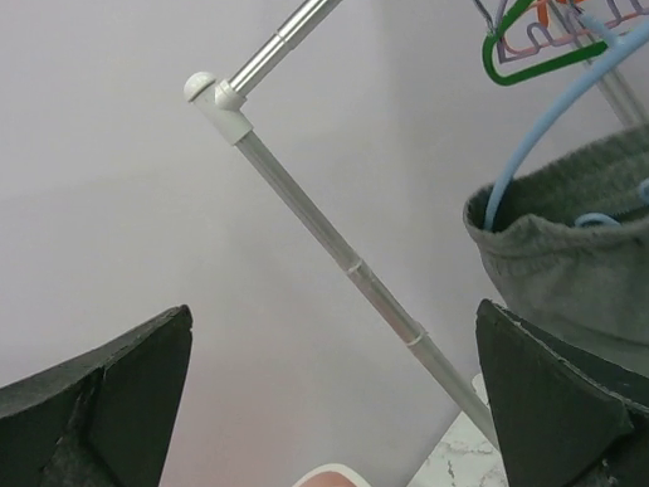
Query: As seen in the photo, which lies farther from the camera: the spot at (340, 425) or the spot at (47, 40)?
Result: spot at (340, 425)
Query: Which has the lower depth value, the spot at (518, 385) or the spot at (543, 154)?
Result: spot at (518, 385)
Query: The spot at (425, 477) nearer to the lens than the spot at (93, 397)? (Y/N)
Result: N.
